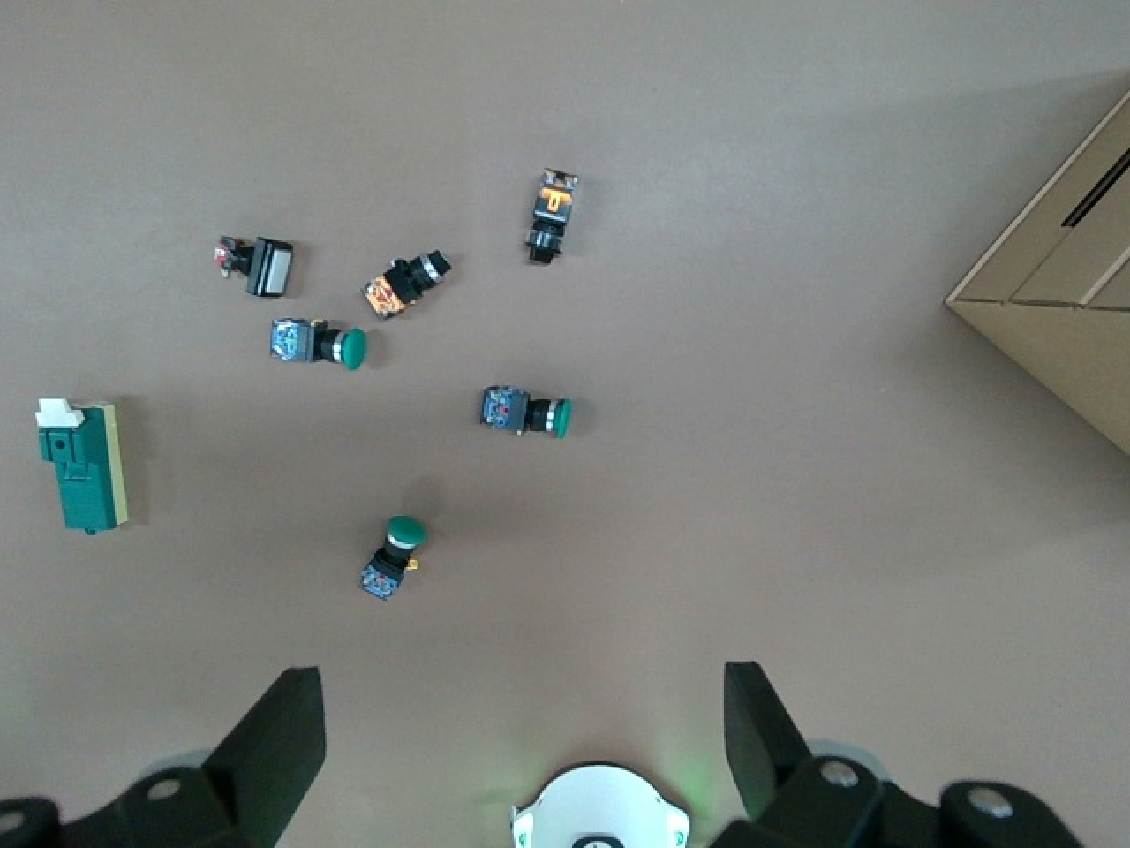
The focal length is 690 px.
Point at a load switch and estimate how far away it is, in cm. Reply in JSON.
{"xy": [83, 467], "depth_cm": 62.4}
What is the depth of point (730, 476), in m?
0.649
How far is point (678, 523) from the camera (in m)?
0.661
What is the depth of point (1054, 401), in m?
0.621
